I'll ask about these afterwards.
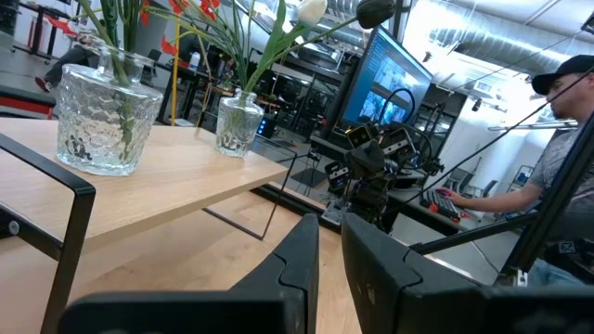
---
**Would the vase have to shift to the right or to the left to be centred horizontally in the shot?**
Right.

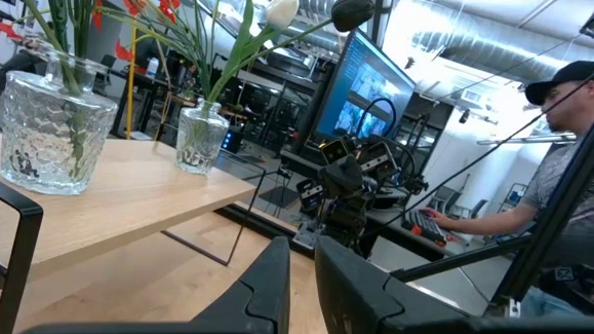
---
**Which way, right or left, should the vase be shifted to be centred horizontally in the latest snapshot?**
Right.

